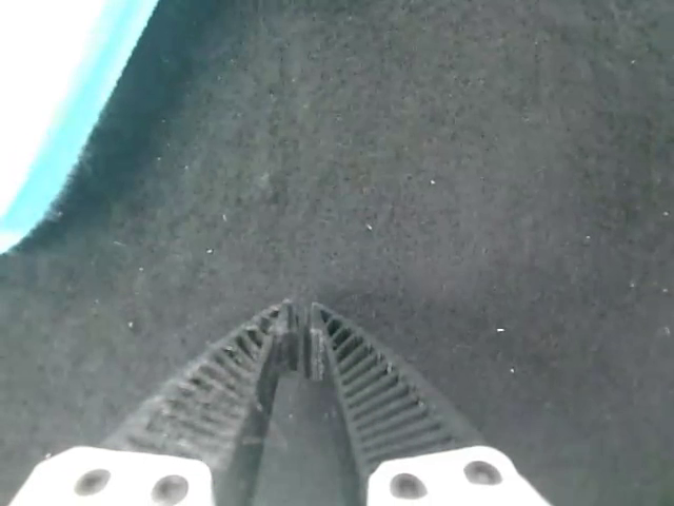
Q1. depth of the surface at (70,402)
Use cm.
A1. 13.3 centimeters

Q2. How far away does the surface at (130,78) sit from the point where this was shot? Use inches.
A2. 5.9 inches

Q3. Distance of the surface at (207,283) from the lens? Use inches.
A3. 5.5 inches

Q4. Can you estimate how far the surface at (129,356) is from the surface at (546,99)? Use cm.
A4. 14.7 centimeters

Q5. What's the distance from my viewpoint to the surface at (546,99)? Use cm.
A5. 15.0 centimeters

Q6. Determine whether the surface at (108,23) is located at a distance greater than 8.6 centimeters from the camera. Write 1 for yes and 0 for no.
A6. 1

